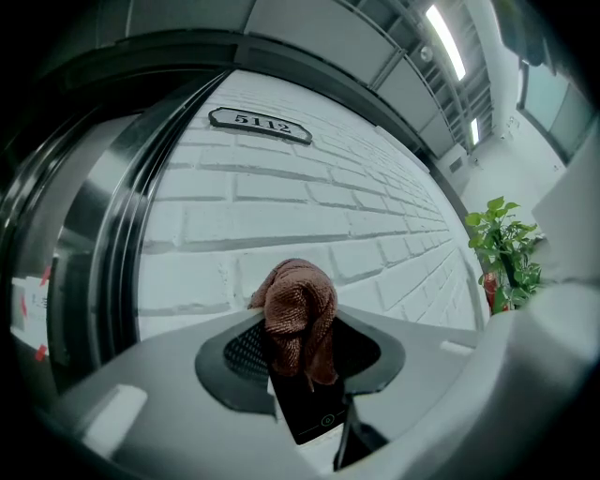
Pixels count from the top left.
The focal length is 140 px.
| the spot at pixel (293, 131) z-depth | 32 cm |
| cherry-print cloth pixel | can't see any cherry-print cloth |
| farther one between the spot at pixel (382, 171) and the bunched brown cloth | the spot at pixel (382, 171) |
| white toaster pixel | white toaster not visible |
